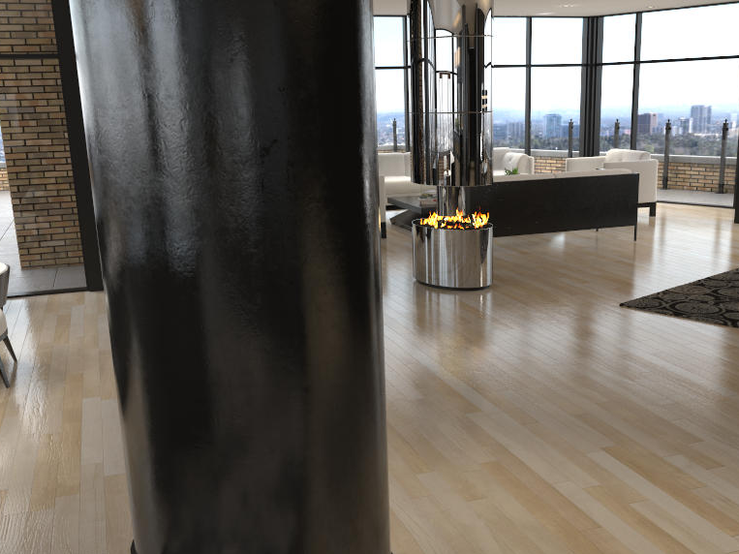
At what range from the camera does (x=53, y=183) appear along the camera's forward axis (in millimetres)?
7652

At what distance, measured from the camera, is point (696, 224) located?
10.6m

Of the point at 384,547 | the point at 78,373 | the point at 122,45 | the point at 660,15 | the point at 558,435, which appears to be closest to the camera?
the point at 122,45

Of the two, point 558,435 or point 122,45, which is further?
point 558,435

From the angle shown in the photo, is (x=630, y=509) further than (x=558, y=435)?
No

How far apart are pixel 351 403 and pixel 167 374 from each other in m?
0.51

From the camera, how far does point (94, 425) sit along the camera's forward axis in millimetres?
4504

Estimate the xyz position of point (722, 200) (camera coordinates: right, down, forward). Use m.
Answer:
(4.99, -1.07, 11.99)

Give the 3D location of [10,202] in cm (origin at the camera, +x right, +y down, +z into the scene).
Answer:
(-310, -63, 758)

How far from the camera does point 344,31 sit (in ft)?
7.00

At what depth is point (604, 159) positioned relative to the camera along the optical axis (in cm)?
1199

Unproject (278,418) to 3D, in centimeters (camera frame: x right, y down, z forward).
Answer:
(-24, 38, 227)

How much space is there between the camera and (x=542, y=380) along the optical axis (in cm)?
495

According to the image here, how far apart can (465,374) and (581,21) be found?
963 cm

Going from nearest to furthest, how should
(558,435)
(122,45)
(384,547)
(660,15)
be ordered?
(122,45) → (384,547) → (558,435) → (660,15)

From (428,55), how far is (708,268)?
130 inches

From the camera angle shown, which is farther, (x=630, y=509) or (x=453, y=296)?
(x=453, y=296)

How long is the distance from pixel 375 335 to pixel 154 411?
657mm

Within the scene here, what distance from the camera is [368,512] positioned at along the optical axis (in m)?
2.40

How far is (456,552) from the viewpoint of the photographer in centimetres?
308

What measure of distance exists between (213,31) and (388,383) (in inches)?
126

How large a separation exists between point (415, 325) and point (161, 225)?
163 inches

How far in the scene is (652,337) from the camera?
5731mm
